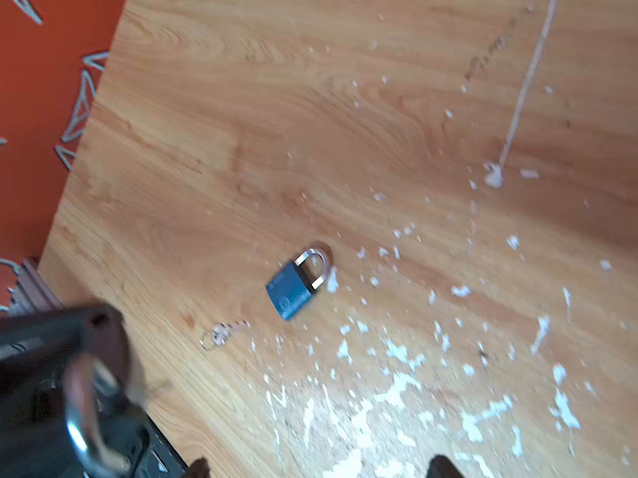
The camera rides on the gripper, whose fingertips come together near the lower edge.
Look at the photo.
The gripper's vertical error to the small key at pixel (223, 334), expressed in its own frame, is 129 mm down.
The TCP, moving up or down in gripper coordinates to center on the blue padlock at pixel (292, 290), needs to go 67 mm down.
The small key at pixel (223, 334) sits 283 mm from the gripper's fingertips.
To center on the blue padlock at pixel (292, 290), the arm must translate left.
